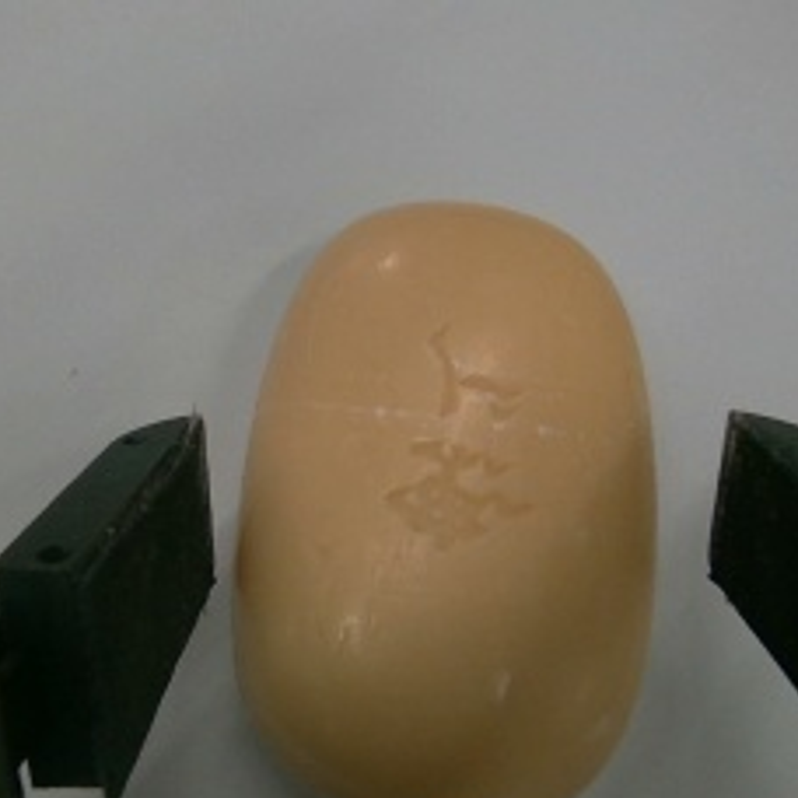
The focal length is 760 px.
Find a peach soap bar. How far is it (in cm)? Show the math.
Position in the image: (446, 509)
Edge pixels: (239, 518), (652, 518)
Apparent size = 652 - 239 = 413 px
Real size ~ 5.6 cm
Distance = focal length * real size / apparent size = 760 * 5.6 / 413 = 10.3 cm
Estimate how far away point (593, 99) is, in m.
0.160
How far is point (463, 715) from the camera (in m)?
0.090
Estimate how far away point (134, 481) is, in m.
0.078
